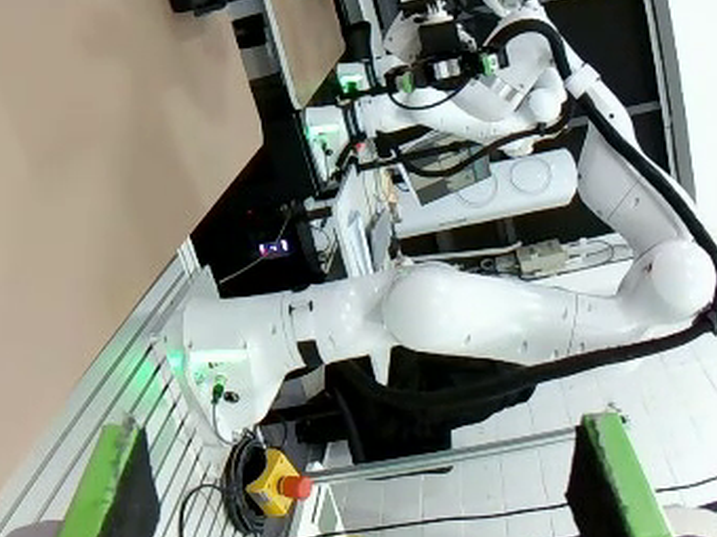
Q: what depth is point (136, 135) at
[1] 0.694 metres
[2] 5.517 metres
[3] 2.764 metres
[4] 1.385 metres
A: [1]
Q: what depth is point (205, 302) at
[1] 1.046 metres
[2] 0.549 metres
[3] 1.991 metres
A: [1]
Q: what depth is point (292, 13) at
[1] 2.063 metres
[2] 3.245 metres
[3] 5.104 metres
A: [1]
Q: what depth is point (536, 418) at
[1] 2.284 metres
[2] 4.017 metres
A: [2]
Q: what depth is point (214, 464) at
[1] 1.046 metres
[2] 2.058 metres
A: [1]
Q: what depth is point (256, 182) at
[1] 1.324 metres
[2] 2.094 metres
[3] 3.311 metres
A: [2]
